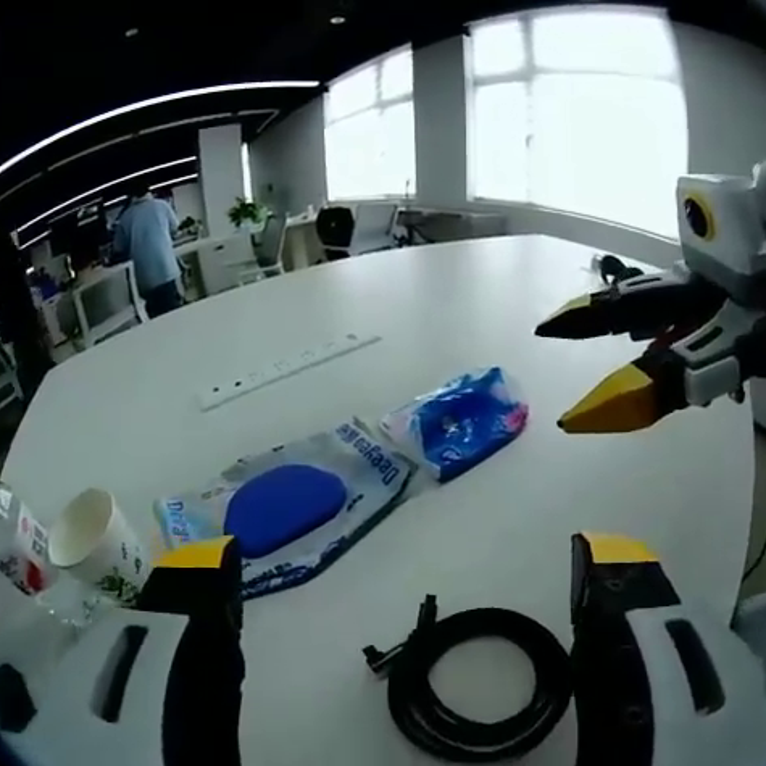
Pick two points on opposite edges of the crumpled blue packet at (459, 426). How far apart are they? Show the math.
Physical size ~ 8.2 cm
Edges: (437, 389), (479, 461)
Size in the image = sqrt((479 - 437)**2 + (461 - 389)**2) = 83 px
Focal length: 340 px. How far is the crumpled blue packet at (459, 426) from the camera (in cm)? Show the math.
Depth = focal length * physical size / size in the image = 340 * 8.2 / 83 = 33.6 cm
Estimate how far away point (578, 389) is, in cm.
39.8
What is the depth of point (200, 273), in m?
2.56
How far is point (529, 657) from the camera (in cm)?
15.7
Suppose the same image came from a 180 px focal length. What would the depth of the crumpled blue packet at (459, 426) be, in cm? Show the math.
Depth = focal length * physical size / size in the image = 180 * 8.2 / 83 = 17.8 cm
